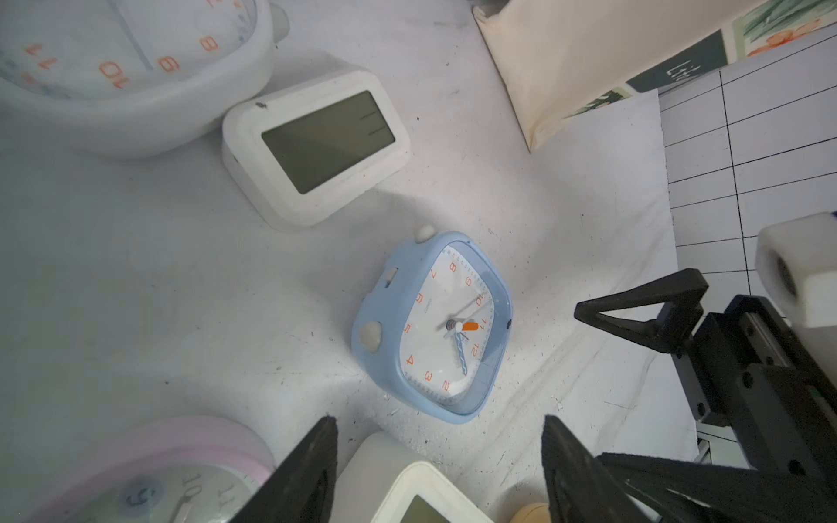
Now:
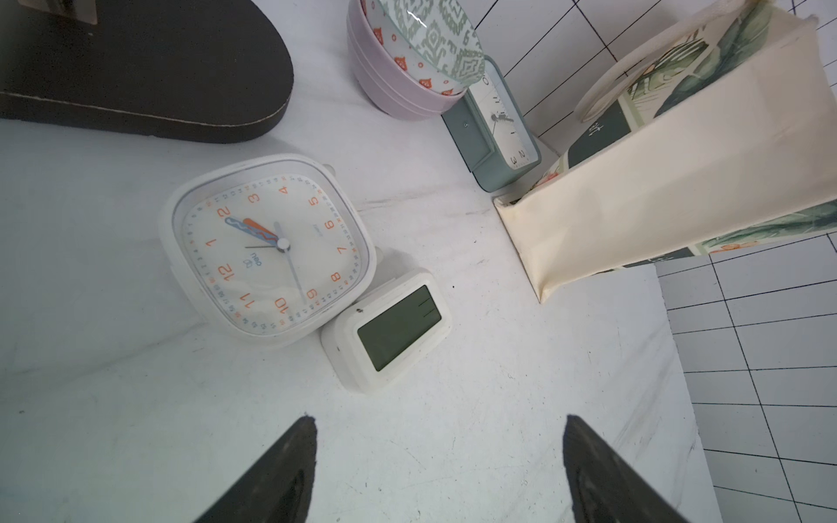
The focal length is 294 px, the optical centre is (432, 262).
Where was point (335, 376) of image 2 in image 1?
[253, 210]
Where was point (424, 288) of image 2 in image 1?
[367, 95]
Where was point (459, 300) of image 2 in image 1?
[425, 137]
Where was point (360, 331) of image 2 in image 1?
[266, 136]
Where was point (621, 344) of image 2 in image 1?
[617, 209]
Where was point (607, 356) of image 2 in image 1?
[600, 221]
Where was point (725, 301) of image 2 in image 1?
[733, 167]
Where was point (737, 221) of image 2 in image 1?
out of view
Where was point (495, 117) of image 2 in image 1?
out of view
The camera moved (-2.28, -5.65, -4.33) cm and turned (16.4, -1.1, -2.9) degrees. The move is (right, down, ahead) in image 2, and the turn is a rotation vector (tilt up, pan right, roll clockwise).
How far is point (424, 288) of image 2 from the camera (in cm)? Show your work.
Same point in image 1: (367, 95)
Lens distortion: small, but non-square pixels can throw off triangulation
Estimated depth: about 22.2 cm
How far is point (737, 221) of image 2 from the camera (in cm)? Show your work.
Same point in image 1: out of view, so can't triangulate
Estimated depth: about 23.8 cm
